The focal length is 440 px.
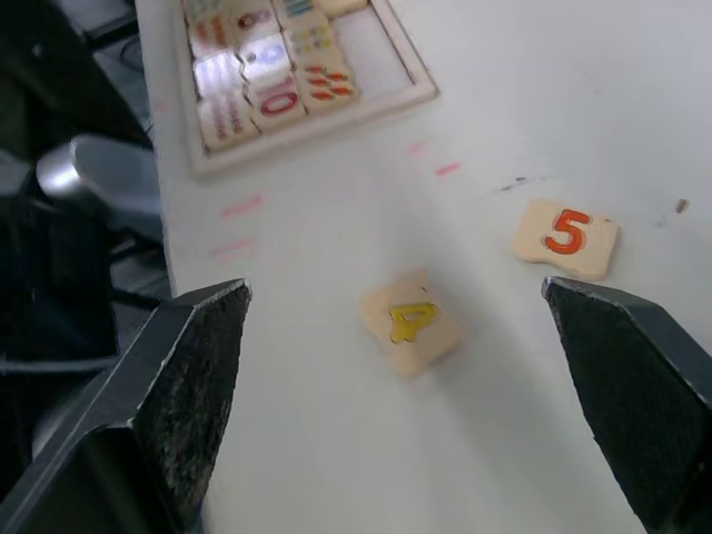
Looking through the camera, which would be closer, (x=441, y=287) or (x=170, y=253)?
(x=441, y=287)

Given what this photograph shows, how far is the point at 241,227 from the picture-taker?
201 millimetres

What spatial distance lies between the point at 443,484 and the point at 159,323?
112mm

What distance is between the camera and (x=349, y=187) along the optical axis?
0.656ft

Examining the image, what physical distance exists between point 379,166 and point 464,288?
0.235 ft

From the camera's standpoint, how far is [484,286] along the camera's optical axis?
0.547ft

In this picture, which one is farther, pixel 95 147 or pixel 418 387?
pixel 95 147

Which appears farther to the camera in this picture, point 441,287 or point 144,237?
point 144,237

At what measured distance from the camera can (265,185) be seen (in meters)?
0.209

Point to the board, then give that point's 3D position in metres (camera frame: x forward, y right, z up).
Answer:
[289, 83], at (0.231, -0.034, 0.095)

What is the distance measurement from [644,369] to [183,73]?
27.1 centimetres

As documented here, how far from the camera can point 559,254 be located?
0.543 feet

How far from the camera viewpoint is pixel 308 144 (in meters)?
0.215

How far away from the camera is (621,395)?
0.074m

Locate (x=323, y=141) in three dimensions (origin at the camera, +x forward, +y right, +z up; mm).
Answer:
(214, -15, 59)

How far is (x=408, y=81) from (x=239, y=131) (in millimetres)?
91

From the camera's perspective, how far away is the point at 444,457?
14.3 cm

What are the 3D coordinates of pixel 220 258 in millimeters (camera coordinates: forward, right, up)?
(196, -60, 1)
